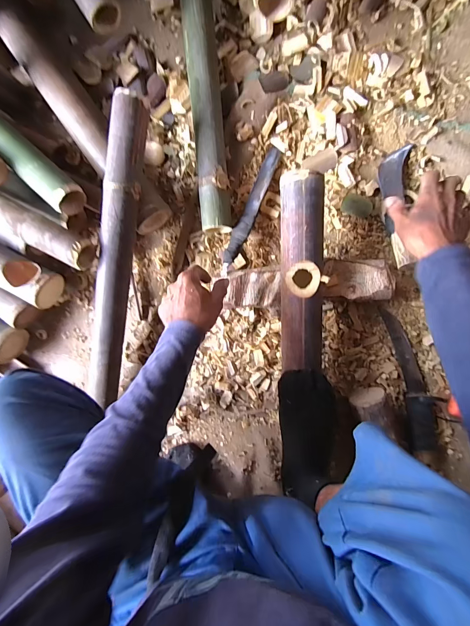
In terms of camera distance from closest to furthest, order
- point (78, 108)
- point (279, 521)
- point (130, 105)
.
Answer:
point (279, 521) → point (130, 105) → point (78, 108)

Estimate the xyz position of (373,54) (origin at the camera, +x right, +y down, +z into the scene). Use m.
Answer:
(0.254, -0.474, 0.567)

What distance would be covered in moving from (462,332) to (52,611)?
46.6 cm

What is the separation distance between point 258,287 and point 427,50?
0.53 m

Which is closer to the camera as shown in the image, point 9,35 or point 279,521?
point 279,521

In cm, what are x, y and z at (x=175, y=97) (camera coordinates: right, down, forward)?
(-11.9, -43.0, 61.5)

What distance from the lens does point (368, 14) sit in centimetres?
57.4

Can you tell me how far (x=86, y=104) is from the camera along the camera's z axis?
1.941 ft

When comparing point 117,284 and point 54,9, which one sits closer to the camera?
point 117,284

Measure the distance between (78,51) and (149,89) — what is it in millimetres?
194

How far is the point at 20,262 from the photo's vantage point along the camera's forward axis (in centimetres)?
62.1

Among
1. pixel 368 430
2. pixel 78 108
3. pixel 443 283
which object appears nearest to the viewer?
pixel 368 430

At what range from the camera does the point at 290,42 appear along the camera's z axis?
59.4 cm

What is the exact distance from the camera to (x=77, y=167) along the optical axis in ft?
2.15

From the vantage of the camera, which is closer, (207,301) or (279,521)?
(279,521)

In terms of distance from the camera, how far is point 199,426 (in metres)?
0.65

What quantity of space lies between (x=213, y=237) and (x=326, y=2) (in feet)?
1.57

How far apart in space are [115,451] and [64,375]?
0.43 metres

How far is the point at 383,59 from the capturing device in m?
0.57

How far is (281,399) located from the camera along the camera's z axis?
51.5 cm

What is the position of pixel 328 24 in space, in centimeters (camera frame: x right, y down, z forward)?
(17.5, -53.8, 57.5)

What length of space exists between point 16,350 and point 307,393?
612 millimetres

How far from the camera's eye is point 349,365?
0.60 metres
